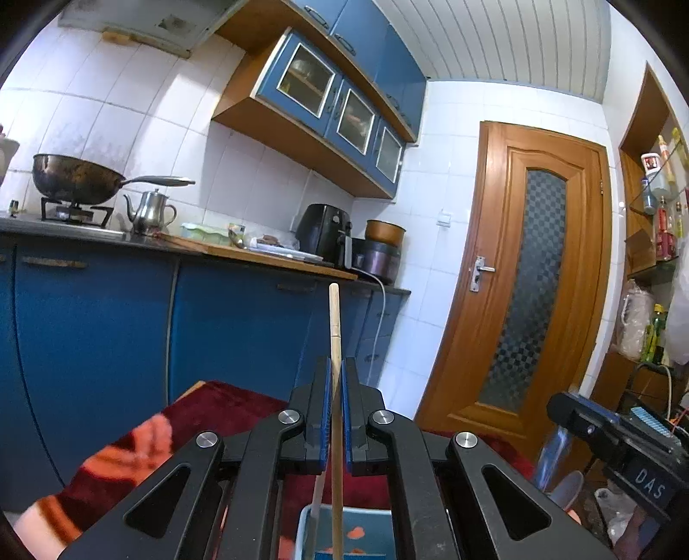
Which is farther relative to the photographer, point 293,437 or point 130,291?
point 130,291

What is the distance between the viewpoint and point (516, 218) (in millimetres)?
1095

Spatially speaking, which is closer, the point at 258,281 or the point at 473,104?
the point at 258,281

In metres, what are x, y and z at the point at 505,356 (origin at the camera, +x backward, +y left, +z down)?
(-1.122, -0.839, 0.313)

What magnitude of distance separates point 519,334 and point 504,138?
1.087m

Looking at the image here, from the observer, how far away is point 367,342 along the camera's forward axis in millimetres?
1280

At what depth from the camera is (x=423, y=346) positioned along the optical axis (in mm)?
1428

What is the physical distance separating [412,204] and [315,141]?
0.764 m

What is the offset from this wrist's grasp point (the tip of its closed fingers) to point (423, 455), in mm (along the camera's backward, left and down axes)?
(70, -23, 9)

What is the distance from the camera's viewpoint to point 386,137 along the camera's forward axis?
4.321 ft

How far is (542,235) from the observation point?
3.399 feet

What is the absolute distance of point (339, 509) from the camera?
9.5 centimetres

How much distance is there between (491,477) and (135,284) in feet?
1.890

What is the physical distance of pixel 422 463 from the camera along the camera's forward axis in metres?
0.058

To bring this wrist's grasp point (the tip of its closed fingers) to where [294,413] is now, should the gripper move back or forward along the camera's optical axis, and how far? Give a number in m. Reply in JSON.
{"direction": "back", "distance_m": 0.050}

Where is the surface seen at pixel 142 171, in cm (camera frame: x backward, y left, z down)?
(-69.3, 71.1, -44.8)

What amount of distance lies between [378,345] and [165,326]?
1.096 m

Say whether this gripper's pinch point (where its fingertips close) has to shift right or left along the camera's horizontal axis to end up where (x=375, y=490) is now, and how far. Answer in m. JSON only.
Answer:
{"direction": "right", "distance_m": 0.042}

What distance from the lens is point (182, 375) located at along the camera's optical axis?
0.543 m

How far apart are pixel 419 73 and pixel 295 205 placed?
1318mm

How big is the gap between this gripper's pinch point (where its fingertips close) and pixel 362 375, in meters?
1.276

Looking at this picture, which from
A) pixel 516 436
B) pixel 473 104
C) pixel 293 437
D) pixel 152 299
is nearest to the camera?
pixel 293 437

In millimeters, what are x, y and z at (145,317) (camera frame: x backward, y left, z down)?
(-444, 400, 47)

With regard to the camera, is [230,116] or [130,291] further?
[230,116]

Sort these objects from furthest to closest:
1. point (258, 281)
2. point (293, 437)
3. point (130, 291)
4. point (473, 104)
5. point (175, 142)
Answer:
point (473, 104) → point (175, 142) → point (258, 281) → point (130, 291) → point (293, 437)

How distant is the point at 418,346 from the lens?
1.445 meters
